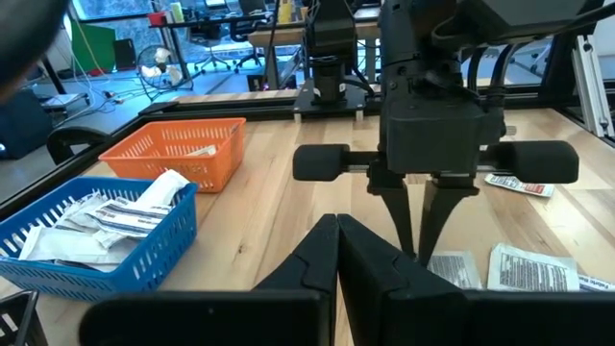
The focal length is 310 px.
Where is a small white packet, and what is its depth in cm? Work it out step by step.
Pixel: (159, 195)
Edge pixels: (149, 205), (180, 174)
Span in the image = sqrt((180 - 149)**2 + (205 - 174)**2) = 44 px
Real span ~ 3.9 cm
Distance from the camera = focal length * real span / span in the image = 310 * 3.9 / 44 = 27.5 cm
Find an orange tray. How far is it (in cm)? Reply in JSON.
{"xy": [204, 169], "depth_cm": 36.3}
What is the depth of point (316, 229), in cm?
9.2
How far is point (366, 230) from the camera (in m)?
0.091
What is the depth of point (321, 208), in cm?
34.3
